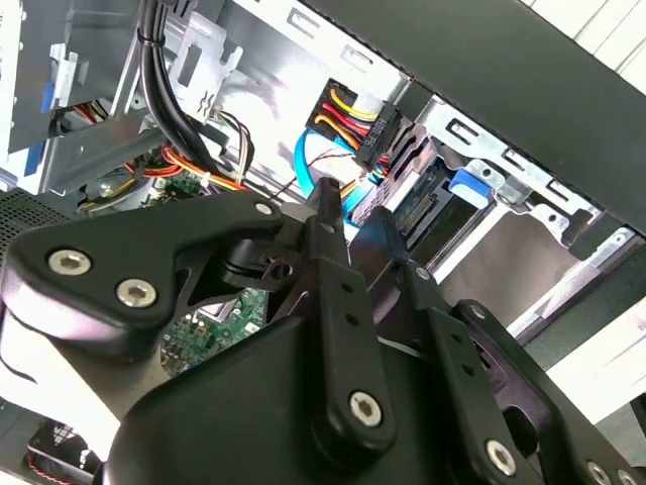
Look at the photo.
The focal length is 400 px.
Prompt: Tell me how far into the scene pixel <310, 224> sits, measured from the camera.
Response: Roughly 122 mm from the viewpoint.

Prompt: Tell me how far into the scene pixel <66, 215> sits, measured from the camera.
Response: Roughly 338 mm from the viewpoint.

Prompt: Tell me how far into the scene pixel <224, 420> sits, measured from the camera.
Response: Roughly 59 mm from the viewpoint.

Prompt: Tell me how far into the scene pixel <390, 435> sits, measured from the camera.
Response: Roughly 62 mm from the viewpoint.

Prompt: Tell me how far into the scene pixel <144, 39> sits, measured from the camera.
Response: Roughly 176 mm from the viewpoint.

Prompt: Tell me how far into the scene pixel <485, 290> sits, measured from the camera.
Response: Roughly 267 mm from the viewpoint.

